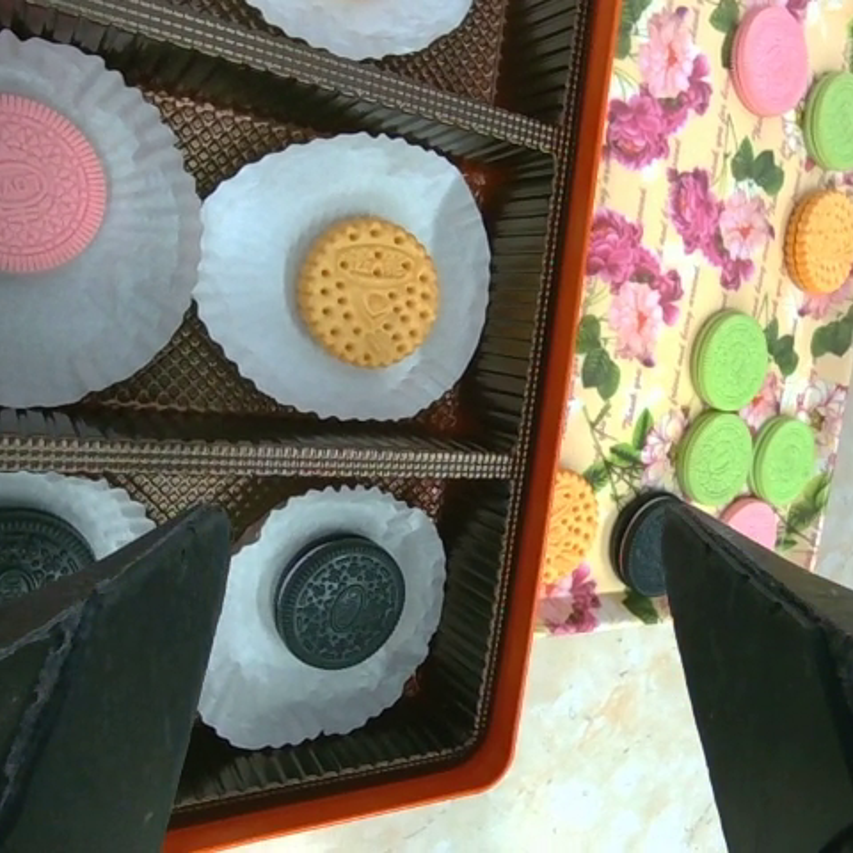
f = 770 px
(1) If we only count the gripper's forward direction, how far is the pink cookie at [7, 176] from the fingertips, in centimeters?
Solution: 9.5 cm.
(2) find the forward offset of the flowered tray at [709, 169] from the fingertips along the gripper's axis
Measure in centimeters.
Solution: 21.7 cm.
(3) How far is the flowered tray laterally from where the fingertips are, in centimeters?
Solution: Right: 11.5 cm.
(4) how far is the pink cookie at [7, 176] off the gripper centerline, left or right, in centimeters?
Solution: Left: 11.3 cm.
